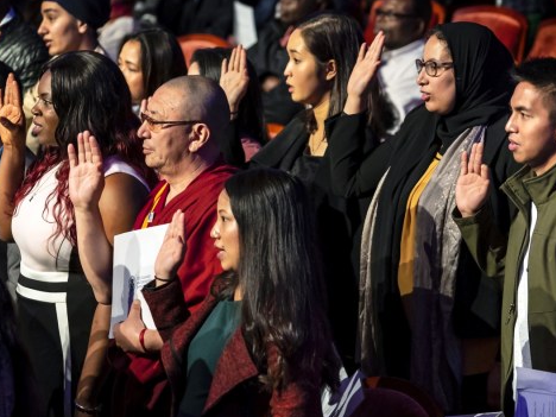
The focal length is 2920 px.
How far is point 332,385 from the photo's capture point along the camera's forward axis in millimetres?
6426

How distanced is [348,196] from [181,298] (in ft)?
6.72

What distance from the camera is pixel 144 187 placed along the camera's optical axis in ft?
27.0

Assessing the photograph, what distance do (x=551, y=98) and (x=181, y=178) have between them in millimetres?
1150

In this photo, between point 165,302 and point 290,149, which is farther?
point 290,149

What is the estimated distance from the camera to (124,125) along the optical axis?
832cm

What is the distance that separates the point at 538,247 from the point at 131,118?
1.59 m

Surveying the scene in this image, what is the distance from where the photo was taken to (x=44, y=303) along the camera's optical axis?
821cm

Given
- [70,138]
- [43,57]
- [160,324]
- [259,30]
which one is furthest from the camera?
[259,30]

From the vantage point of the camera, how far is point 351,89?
28.6ft

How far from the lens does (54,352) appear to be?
27.0 ft

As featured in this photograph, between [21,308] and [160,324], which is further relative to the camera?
[21,308]

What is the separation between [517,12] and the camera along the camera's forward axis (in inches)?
614

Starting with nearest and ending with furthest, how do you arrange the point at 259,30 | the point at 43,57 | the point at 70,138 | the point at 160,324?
the point at 160,324 → the point at 70,138 → the point at 43,57 → the point at 259,30

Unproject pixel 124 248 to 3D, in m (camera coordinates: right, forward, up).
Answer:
(-0.39, 7.37, -0.10)

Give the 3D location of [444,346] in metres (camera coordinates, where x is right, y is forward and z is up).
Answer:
(0.48, 8.41, -0.40)

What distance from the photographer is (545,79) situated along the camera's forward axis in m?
7.44

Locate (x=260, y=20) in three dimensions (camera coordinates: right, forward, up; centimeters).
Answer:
(-10, 1678, 108)

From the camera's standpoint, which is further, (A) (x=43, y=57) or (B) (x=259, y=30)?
(B) (x=259, y=30)

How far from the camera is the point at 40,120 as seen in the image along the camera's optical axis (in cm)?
866

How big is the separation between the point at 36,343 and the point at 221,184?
825 mm

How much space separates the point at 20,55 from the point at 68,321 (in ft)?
12.9

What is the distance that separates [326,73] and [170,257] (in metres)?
2.57
